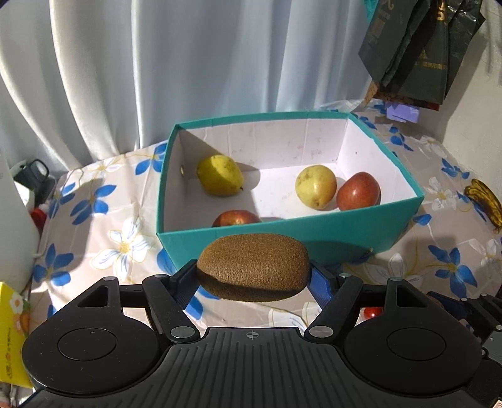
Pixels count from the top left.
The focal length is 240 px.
**For my lab report, what is the width of the yellow pear seen at (220, 176)? Use cm. Round it. Digits only.**
6

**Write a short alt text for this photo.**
Gripper holding a brown fruit beside an open box of fruit.

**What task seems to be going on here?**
Moving fruit into or out of a box

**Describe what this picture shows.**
A black gripper holds a brown, kiwi-like fruit in front of an open teal and white box with yellow and reddish fruits in it, on a floral cloth.

